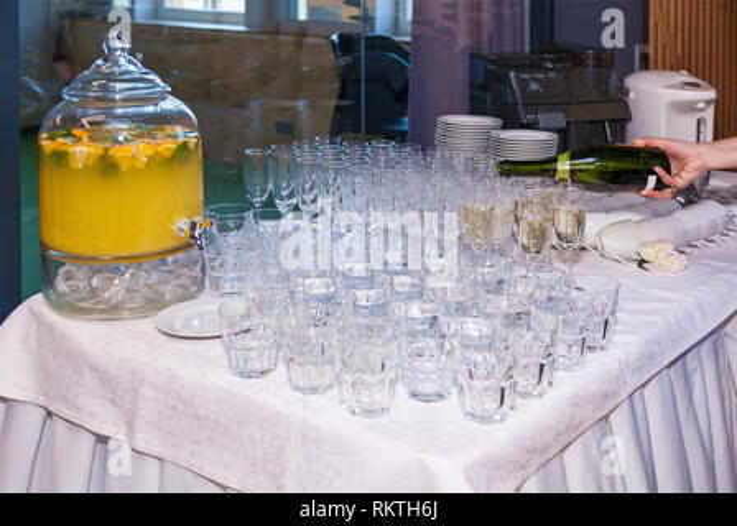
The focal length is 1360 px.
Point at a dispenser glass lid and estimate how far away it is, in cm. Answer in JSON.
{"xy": [115, 78], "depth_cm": 208.5}
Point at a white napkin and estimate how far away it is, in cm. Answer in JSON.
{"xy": [663, 229], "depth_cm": 234.7}
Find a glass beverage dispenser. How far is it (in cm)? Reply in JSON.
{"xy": [120, 191], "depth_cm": 200.0}
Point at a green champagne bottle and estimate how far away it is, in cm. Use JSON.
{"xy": [597, 168], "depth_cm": 239.0}
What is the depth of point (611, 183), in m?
2.419
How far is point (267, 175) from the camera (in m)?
2.251
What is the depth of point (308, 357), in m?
1.757
